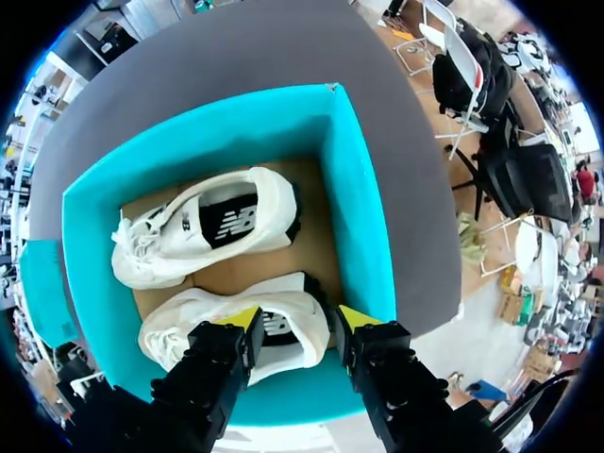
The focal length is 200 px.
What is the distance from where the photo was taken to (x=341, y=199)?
0.661ft

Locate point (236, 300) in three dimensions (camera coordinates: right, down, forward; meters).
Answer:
(-0.065, 0.071, 0.188)

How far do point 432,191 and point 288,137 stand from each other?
0.824 ft

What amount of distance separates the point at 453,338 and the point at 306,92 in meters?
1.83

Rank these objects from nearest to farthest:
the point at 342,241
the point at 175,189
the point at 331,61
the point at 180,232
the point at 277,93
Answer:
the point at 277,93, the point at 180,232, the point at 342,241, the point at 175,189, the point at 331,61

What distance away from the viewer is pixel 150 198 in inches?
9.92

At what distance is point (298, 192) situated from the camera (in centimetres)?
26.3

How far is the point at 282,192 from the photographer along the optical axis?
15.4 cm

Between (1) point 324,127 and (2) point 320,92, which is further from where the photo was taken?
(1) point 324,127

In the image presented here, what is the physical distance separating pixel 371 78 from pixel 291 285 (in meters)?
0.39

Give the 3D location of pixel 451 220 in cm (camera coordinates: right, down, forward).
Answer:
(26.9, -2.0, 28.1)

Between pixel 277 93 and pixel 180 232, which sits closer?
pixel 277 93

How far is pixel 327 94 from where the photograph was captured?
0.14 m

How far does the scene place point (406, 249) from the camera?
0.28 metres

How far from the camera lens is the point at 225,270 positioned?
0.26 meters

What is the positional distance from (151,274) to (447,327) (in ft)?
5.61

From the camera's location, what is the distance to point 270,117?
0.16 metres

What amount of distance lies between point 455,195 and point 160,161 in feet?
5.03

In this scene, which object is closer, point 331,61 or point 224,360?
point 224,360

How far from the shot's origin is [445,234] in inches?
11.01

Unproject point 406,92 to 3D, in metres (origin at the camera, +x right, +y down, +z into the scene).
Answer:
(0.209, -0.272, 0.281)

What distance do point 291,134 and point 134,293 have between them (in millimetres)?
356

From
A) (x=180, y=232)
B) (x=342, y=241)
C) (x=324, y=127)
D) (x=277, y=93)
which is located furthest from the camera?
(x=342, y=241)
